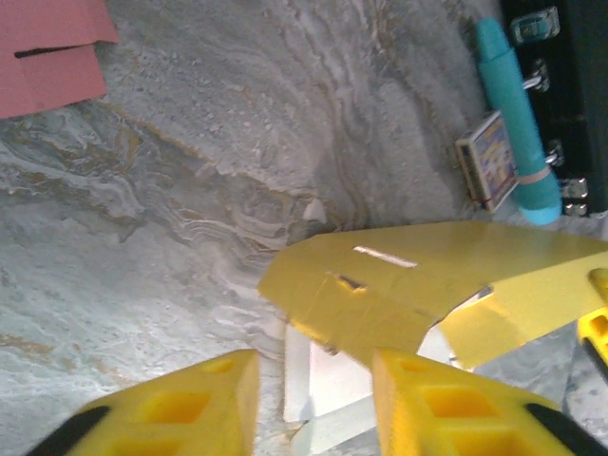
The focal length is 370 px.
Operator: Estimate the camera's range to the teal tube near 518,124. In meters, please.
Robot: 0.378 m
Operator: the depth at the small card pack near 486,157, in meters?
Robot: 0.370 m
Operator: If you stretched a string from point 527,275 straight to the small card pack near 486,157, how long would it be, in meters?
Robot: 0.216 m
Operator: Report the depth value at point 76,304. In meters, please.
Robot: 0.202 m
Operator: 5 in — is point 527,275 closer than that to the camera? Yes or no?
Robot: No
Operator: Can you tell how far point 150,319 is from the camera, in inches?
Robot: 8.9 in
